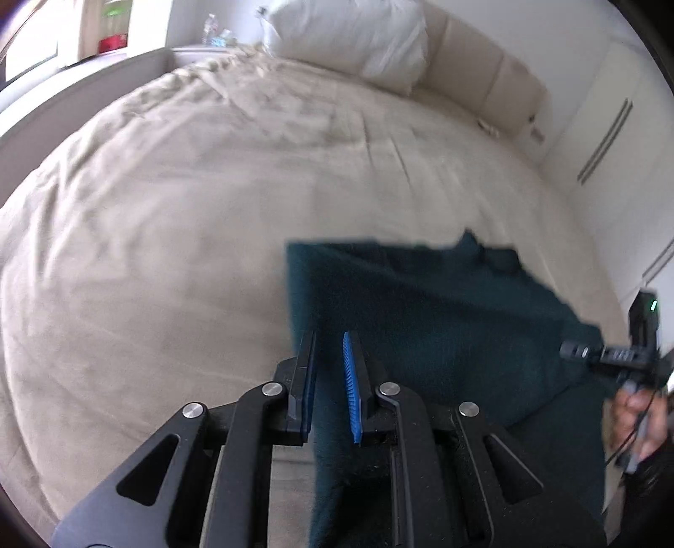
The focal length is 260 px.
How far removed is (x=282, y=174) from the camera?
0.24 meters

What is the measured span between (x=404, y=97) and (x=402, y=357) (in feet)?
3.27

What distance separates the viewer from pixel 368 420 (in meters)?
0.07

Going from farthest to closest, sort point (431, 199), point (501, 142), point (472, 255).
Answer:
point (501, 142) → point (431, 199) → point (472, 255)

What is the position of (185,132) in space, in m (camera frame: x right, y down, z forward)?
(-0.170, -0.162, 0.240)

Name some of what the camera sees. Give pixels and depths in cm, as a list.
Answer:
- cream-coloured cover [210, 235]: 17.5 cm
- padded beige headboard [484, 80]: 112.3 cm

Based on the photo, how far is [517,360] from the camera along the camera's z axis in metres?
0.18

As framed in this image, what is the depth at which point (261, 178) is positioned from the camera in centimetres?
22.9

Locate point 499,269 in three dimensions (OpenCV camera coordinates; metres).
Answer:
(0.202, -0.001, 0.262)

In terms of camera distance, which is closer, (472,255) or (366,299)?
(366,299)

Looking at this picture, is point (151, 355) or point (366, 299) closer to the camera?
point (151, 355)

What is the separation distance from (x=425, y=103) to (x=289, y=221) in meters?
1.05

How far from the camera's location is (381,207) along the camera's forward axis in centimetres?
26.7

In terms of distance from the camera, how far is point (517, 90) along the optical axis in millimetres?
1120

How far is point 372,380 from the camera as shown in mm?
81

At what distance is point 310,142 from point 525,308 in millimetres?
333

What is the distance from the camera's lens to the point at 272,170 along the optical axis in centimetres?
24.2

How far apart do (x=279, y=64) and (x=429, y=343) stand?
0.83 metres
